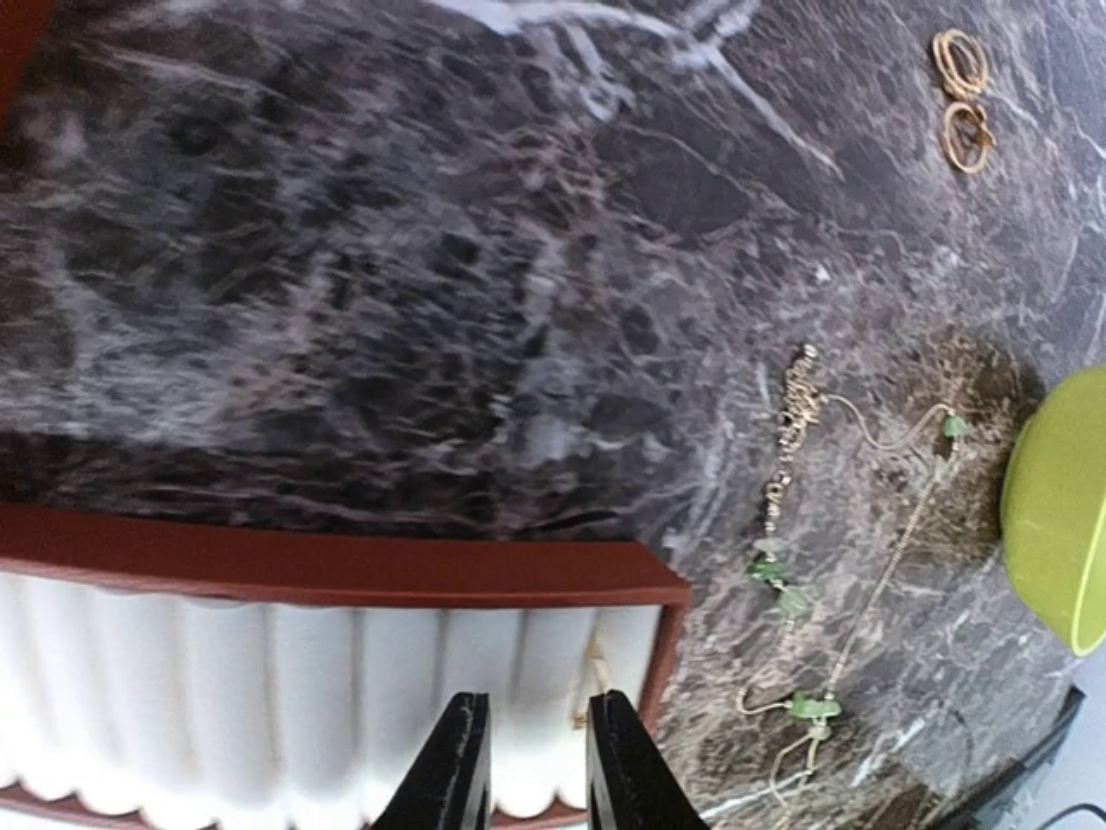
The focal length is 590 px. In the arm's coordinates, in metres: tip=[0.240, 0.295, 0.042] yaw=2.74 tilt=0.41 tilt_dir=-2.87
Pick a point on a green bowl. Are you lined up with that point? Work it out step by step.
Green bowl: at (1042, 517)
Going straight down, the gripper lands at: (526, 694)
Error right in the picture ≈ 0.173 m
Error up in the picture ≈ 0.007 m
Picture right, in the arm's axes = (cos(yaw), sin(yaw)) = (cos(2.74), sin(2.74)) = (-0.920, 0.391)
Picture up, in the arm's axes = (-sin(yaw), cos(yaw)) = (-0.391, -0.920)
Move = error right × picture right + error up × picture up = 0.173 × (-0.920, 0.391) + 0.007 × (-0.391, -0.920) = (-0.162, 0.061) m
Goal = tip + move = (0.240, 0.295) + (-0.162, 0.061) = (0.078, 0.356) m
Length of the move = √((-0.162)² + 0.061²) = 0.173 m
Lined up (within 0.02 m)? 0.173 ≥ 0.02, so no
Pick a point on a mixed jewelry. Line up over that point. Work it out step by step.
Mixed jewelry: at (804, 402)
Going straight down, the gripper lands at: (526, 694)
Error right in the picture ≈ 0.077 m
Error up in the picture ≈ 0.047 m
Picture right, in the arm's axes = (cos(yaw), sin(yaw)) = (cos(2.74), sin(2.74)) = (-0.920, 0.391)
Picture up, in the arm's axes = (-sin(yaw), cos(yaw)) = (-0.391, -0.920)
Move = error right × picture right + error up × picture up = 0.077 × (-0.920, 0.391) + 0.047 × (-0.391, -0.920) = (-0.089, -0.013) m
Goal = tip + move = (0.240, 0.295) + (-0.089, -0.013) = (0.151, 0.282) m
Length of the move = √((-0.089)² + (-0.013)²) = 0.090 m
Already lined up (within 0.02 m)? 0.090 ≥ 0.02, so no
